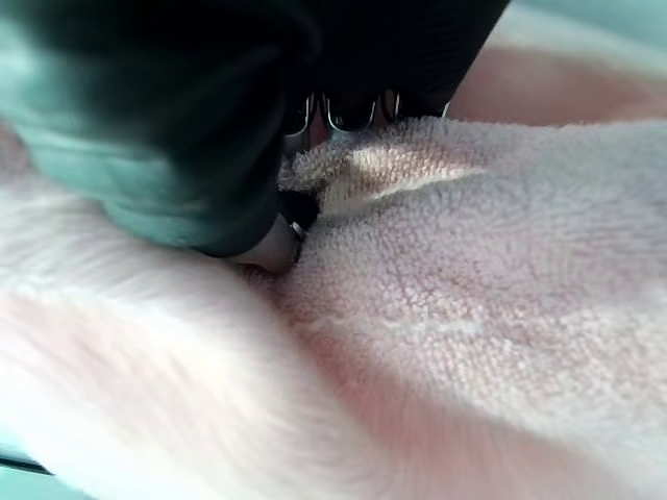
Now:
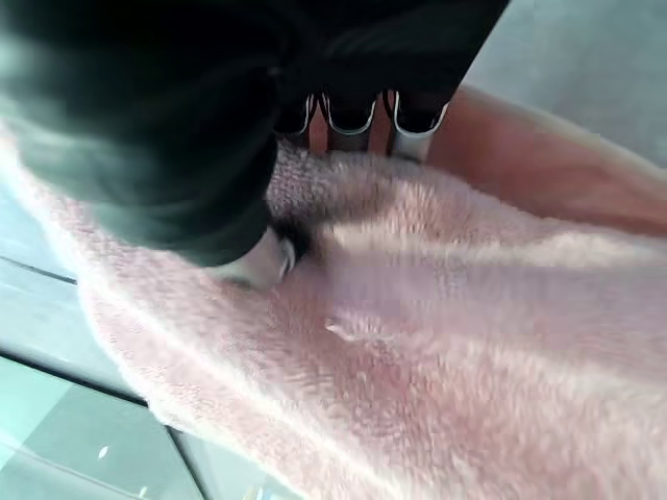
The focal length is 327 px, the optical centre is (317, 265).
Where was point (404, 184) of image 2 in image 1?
moved
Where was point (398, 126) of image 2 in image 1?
moved
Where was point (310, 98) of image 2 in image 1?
on the gripper
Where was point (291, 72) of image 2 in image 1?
on the gripper
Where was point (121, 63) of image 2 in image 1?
on the gripper
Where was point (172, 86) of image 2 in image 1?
on the gripper
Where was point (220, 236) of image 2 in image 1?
on the gripper
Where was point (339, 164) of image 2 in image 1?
moved
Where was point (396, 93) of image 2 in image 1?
on the gripper
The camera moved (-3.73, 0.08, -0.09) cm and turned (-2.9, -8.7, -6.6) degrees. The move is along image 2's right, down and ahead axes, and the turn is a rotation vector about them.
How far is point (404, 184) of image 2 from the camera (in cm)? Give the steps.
In image 1: it moved, so can't triangulate
Estimated depth ≈ 10.1 cm
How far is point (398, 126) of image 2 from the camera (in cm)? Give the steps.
In image 1: it moved, so can't triangulate
Estimated depth ≈ 10.3 cm
